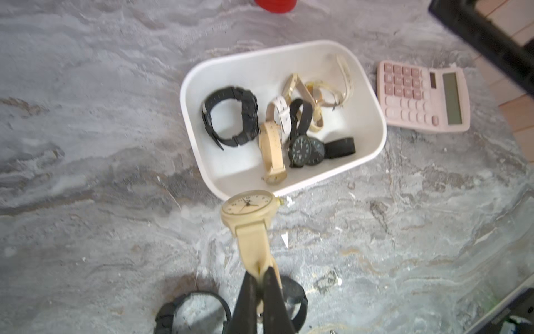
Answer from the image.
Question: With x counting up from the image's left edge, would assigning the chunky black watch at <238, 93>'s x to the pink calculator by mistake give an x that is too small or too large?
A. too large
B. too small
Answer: B.

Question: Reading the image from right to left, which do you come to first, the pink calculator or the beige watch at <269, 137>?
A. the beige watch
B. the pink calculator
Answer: B.

